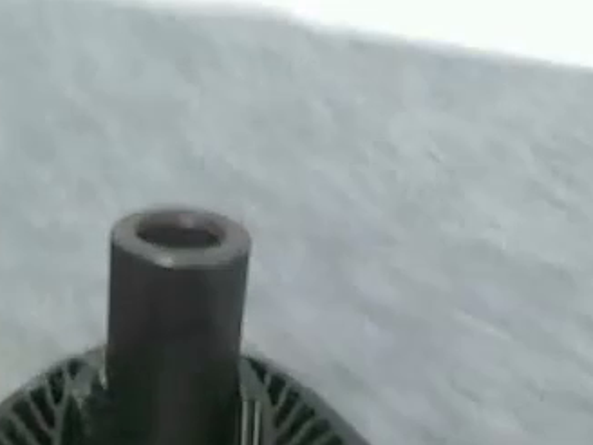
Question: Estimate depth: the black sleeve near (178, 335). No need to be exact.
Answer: 104 mm

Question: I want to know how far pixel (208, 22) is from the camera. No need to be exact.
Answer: 400 mm

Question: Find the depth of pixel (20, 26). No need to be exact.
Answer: 356 mm

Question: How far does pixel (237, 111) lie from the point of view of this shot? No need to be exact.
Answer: 344 mm

